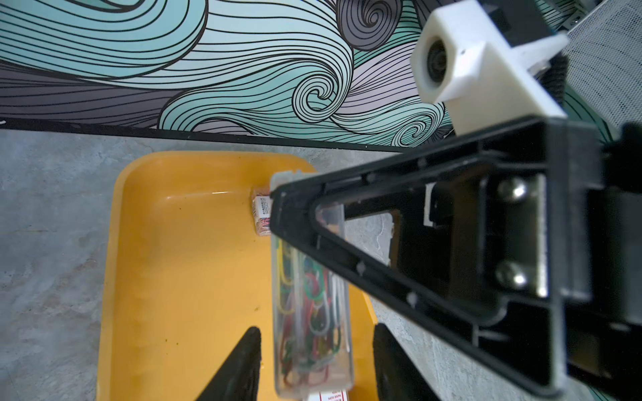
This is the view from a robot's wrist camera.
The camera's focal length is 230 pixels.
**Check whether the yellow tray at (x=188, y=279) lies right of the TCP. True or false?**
False

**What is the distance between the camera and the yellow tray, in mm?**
About 274 millimetres

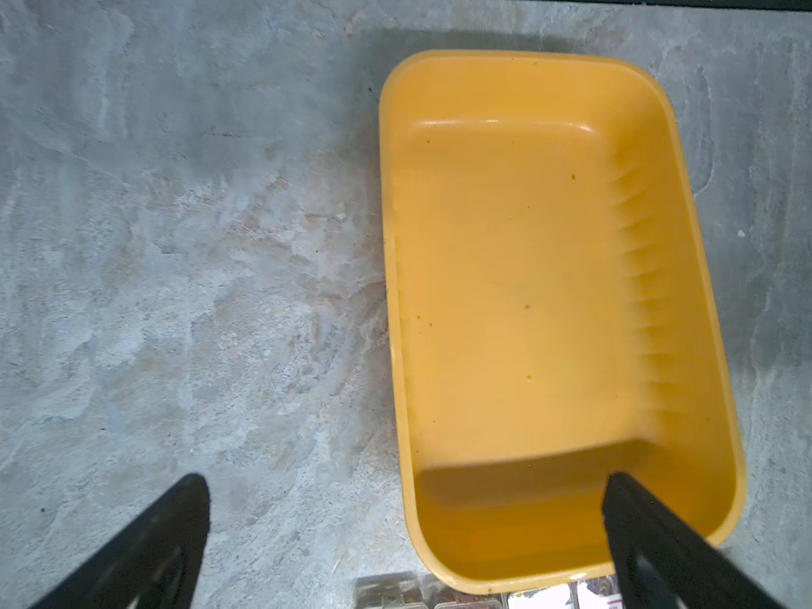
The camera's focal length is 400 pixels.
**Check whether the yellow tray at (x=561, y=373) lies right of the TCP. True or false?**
True

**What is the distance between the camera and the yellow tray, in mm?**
About 341 millimetres

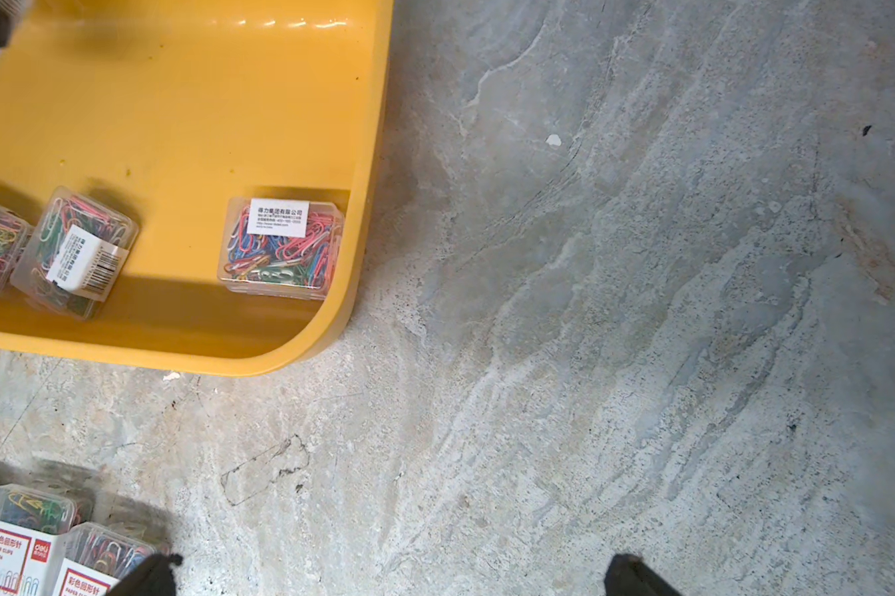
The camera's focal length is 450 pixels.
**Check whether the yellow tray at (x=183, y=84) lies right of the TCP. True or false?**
False

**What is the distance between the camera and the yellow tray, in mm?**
About 317 millimetres

